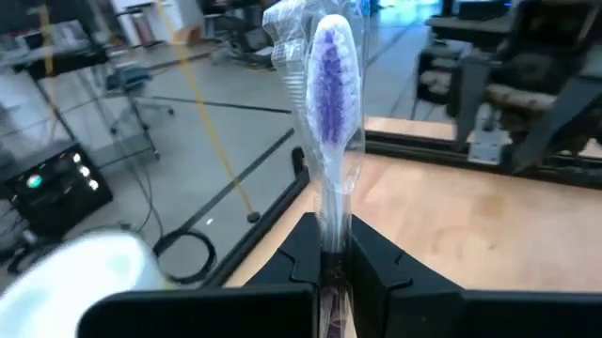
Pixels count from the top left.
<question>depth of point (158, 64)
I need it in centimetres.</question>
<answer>521.5 centimetres</answer>
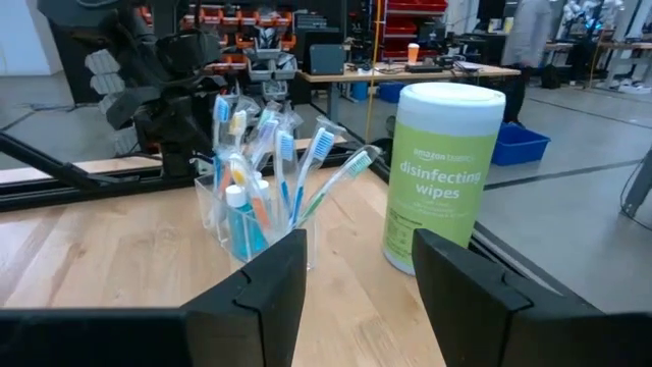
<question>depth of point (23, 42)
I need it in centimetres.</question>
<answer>416.1 centimetres</answer>
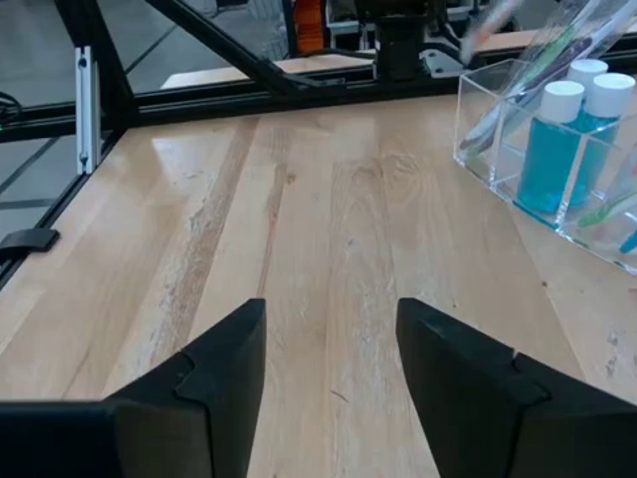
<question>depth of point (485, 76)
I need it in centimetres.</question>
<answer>36.9 centimetres</answer>
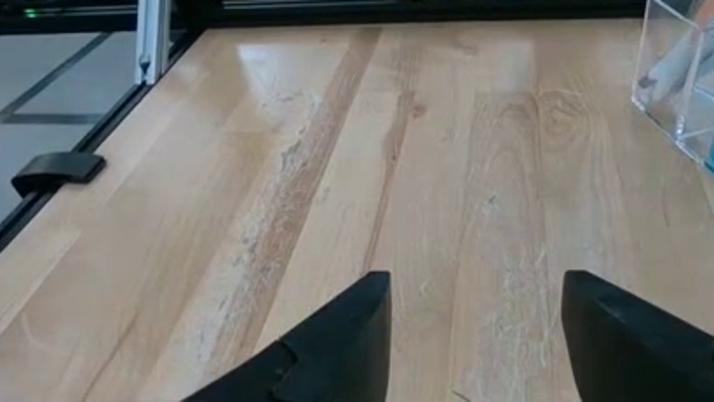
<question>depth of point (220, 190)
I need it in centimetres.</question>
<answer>37.8 centimetres</answer>
